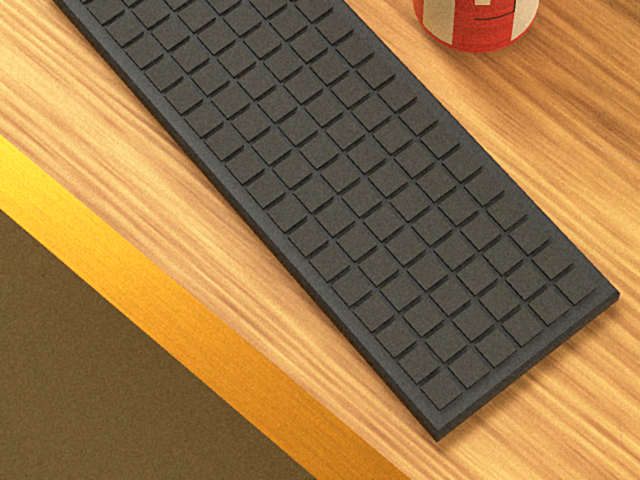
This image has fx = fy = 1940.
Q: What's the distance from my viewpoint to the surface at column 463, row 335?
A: 104.8 cm
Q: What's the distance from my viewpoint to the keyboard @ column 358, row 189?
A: 108.1 cm
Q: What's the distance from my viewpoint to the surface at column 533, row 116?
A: 111.6 cm
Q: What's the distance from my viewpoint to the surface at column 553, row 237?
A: 107.0 cm
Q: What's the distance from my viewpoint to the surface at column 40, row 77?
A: 113.5 cm
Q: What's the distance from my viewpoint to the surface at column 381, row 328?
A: 105.0 cm
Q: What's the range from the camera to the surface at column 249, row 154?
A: 109.2 cm
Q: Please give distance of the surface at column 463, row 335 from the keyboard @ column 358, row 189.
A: 10.3 cm
